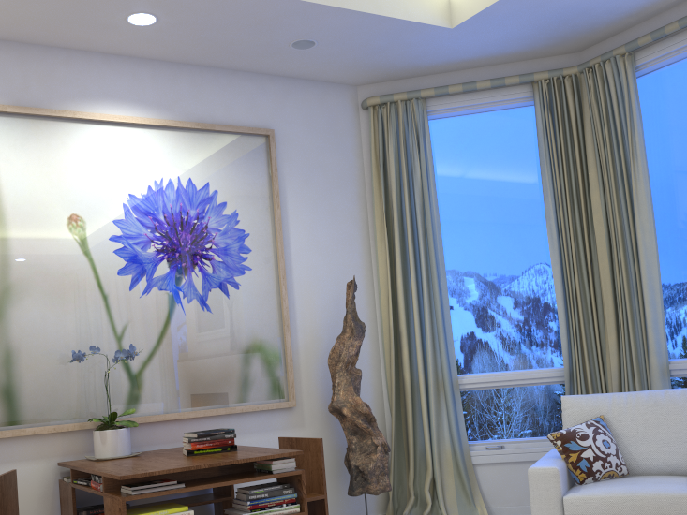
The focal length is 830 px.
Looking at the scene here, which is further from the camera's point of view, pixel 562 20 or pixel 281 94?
pixel 281 94

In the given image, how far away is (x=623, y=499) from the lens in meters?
3.14

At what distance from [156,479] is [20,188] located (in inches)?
58.4

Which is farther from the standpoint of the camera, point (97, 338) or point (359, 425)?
point (359, 425)

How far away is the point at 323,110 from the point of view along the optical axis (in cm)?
466

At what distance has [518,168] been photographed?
4.66 metres

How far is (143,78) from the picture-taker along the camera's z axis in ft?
13.5

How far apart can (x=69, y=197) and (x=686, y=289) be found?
2.98 meters

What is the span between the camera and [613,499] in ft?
10.3

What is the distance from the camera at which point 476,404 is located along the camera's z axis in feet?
14.7

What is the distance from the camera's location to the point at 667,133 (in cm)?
421

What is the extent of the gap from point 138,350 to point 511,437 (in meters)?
2.03

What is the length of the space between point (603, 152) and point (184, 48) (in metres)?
2.18

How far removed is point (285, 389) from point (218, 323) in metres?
0.50

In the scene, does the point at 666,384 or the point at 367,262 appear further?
the point at 367,262

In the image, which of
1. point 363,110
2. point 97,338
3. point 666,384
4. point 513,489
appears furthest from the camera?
point 363,110

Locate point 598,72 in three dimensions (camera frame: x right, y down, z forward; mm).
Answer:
(1308, -945, 4385)

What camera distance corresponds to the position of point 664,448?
3.48m

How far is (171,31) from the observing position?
3852mm

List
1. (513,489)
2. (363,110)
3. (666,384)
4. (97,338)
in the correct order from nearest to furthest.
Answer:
(97,338) < (666,384) < (513,489) < (363,110)

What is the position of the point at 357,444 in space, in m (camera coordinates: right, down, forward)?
(0.07, 0.96, 4.18)

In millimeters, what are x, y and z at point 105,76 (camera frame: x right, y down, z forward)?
(-1134, -860, 4009)

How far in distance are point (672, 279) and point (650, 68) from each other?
3.48 feet
